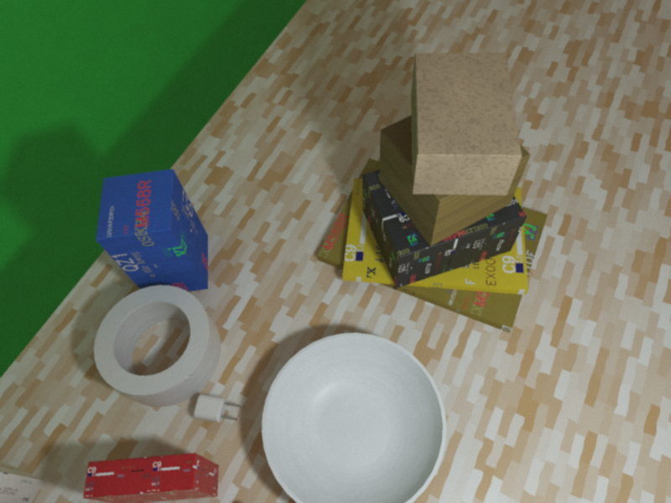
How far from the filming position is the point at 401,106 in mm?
699

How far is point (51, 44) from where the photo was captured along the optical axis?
0.81 meters

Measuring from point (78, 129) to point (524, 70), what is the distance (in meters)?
0.75

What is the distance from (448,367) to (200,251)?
11.39 inches

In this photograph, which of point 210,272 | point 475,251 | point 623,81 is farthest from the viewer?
point 623,81

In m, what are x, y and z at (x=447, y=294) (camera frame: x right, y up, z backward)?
(0.118, -0.046, -0.548)

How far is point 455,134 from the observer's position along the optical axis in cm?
39.2

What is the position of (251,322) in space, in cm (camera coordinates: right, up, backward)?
(-9.0, -7.6, -55.8)

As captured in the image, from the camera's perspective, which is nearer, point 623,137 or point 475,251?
point 475,251

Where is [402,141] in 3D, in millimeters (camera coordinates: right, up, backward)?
(59, 97, -456)

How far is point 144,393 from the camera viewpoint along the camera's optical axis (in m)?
0.48

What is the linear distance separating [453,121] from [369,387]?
265 mm

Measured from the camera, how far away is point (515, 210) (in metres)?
0.50

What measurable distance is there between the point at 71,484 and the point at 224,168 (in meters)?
0.39

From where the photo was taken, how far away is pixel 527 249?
0.57 meters

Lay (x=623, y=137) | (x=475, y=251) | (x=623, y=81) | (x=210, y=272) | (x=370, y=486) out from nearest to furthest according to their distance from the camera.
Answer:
1. (x=370, y=486)
2. (x=475, y=251)
3. (x=210, y=272)
4. (x=623, y=137)
5. (x=623, y=81)

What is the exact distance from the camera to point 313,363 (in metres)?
0.50

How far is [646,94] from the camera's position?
0.68 m

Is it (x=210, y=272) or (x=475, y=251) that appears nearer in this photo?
(x=475, y=251)

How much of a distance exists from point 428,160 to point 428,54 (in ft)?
0.35

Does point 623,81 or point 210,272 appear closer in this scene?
point 210,272

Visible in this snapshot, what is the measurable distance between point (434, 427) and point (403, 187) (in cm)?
21.8

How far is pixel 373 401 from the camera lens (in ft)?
1.66
